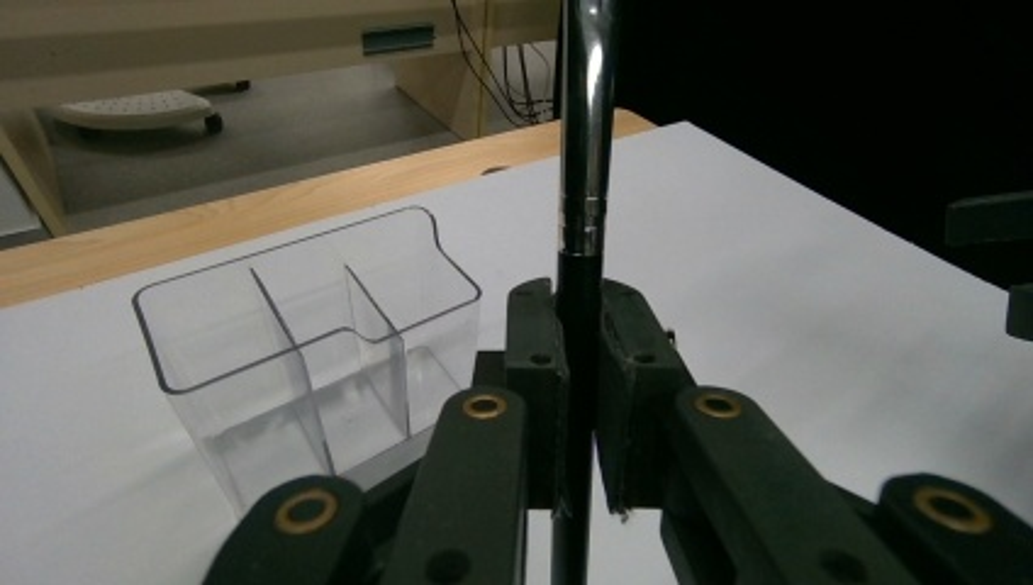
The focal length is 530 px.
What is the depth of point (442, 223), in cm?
42.7
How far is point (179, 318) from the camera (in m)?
0.212
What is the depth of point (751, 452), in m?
0.062
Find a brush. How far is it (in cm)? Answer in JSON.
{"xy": [581, 184], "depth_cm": 8.9}
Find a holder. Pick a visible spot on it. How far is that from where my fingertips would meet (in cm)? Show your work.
Where the fingertips would meet: at (562, 327), depth ≈ 11.4 cm
Holder: at (303, 354), depth ≈ 19.6 cm
Forward = object depth - fingertip depth = 19.6 - 11.4 = 8.2 cm
Right of the fingertips ≈ -8.9 cm
Down from the fingertips ≈ 1.6 cm
Distance = sqrt(forward^2 + right^2 + down^2) = sqrt(8.2^2 + (-8.9)^2 + 1.6^2) = 12.2 cm
